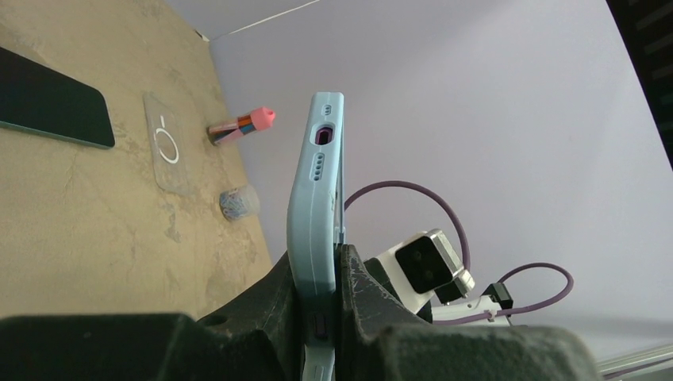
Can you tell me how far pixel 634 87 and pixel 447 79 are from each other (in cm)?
41.1

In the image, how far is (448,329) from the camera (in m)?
0.033

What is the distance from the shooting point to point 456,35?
31.55 inches

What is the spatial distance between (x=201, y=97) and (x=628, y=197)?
0.945 m

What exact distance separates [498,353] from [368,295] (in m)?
0.058

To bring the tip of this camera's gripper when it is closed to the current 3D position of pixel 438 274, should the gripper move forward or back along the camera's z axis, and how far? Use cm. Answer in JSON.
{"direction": "forward", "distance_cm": 12.5}

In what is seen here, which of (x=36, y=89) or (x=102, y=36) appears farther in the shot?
(x=102, y=36)

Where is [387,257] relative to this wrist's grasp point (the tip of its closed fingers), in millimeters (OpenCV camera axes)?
(48, 30, 147)

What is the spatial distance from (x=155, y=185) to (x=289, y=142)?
424 millimetres

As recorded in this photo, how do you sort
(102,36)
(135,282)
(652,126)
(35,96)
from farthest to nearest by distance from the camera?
(652,126) → (102,36) → (135,282) → (35,96)

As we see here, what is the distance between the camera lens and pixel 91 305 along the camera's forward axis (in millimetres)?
300

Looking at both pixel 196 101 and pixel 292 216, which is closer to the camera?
pixel 292 216

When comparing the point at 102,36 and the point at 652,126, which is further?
the point at 652,126

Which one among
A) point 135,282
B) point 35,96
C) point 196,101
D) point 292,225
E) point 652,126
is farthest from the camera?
point 652,126

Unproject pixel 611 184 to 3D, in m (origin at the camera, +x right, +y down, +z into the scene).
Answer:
(0.603, -0.021, 0.753)

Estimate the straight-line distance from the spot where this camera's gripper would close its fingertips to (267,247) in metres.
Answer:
0.682

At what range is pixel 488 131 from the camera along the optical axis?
785 millimetres

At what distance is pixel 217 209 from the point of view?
603mm

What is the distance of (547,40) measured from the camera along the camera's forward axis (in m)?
0.779

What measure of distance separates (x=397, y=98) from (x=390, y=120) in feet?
0.175

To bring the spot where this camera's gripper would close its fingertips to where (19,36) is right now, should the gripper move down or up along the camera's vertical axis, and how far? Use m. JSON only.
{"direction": "up", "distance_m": 0.170}

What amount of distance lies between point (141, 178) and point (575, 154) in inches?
33.56

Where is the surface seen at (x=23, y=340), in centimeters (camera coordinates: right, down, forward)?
(-3.0, 1.4, 3.2)

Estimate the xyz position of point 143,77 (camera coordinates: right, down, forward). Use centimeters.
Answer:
(-29.2, -17.1, 49.8)

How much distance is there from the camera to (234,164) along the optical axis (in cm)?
75.4

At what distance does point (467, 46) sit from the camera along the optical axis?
0.798 meters

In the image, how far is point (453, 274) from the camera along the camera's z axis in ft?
0.872
